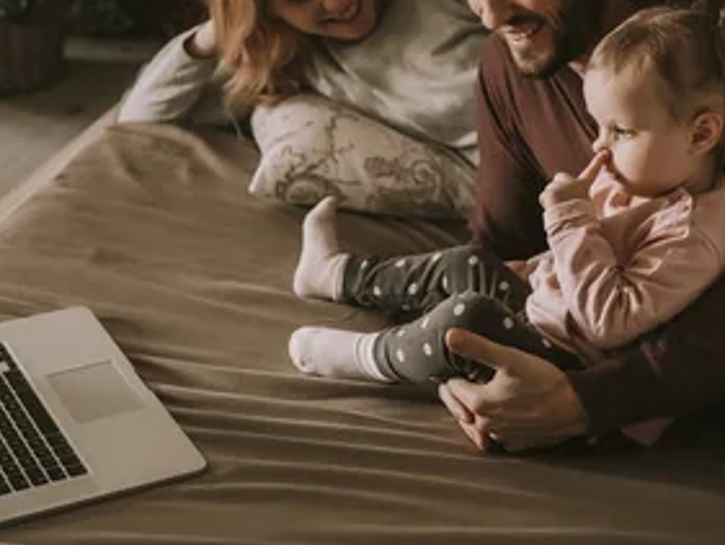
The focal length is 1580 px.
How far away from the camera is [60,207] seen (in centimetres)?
212

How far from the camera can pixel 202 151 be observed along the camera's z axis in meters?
2.30

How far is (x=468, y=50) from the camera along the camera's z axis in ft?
6.97

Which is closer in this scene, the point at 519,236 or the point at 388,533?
the point at 388,533

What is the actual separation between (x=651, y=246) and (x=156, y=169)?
2.96 feet

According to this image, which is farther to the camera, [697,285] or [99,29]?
[99,29]

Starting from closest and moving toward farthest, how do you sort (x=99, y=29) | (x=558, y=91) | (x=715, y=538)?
(x=715, y=538) → (x=558, y=91) → (x=99, y=29)

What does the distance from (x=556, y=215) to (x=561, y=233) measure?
2 cm

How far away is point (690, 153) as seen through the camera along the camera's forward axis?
155 cm

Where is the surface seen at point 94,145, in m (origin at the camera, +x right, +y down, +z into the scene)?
(-0.39, -0.18, 2.31)

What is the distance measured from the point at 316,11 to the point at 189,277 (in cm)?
44

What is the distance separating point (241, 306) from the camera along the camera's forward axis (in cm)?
191

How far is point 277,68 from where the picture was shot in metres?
2.23

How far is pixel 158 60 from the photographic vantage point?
7.86ft

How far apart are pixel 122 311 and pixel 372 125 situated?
0.47 meters

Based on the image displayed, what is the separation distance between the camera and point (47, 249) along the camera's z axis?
2.02 meters

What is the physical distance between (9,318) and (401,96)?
0.63 m

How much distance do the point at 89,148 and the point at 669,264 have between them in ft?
3.43

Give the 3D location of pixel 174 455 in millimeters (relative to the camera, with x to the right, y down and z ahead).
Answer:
(-187, 182, 1589)

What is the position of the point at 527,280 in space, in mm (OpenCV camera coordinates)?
(186, 9, 1777)

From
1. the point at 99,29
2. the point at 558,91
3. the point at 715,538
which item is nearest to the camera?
the point at 715,538

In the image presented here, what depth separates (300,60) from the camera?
88.5 inches

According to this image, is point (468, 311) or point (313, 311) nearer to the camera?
point (468, 311)
